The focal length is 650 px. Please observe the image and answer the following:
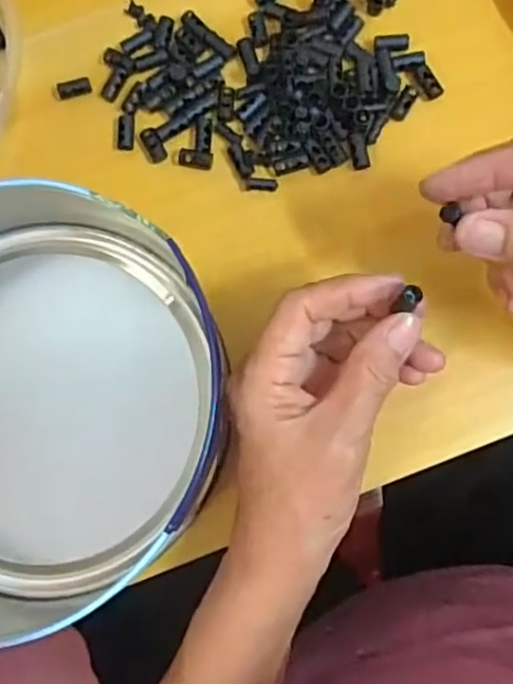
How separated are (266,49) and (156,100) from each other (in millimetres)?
67

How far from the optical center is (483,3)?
355 mm

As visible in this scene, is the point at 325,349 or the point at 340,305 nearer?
the point at 340,305

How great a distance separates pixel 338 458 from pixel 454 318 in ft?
0.394

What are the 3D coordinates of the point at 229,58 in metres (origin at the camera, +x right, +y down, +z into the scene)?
(-0.015, -0.158, 0.351)

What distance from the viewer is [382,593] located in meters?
0.438

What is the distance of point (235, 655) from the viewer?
286mm

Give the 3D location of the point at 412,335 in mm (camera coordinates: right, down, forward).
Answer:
(67, -3, 283)

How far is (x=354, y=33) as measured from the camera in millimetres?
350

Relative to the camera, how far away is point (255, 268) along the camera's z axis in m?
0.337

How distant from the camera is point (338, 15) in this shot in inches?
13.81

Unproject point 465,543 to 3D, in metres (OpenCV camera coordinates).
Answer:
(0.153, 0.146, 0.494)

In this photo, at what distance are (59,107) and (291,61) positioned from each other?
5.23 inches

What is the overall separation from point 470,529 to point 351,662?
0.163 meters

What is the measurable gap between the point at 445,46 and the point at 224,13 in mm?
124

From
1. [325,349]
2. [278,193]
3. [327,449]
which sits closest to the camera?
[327,449]

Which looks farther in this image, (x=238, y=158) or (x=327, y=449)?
(x=238, y=158)

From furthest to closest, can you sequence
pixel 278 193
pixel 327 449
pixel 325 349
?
pixel 278 193 > pixel 325 349 > pixel 327 449

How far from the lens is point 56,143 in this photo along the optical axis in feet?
1.152

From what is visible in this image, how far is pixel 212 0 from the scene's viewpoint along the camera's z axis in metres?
0.356

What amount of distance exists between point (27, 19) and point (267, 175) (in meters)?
0.166

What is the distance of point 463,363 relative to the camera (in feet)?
1.133

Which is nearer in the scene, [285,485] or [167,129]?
[285,485]
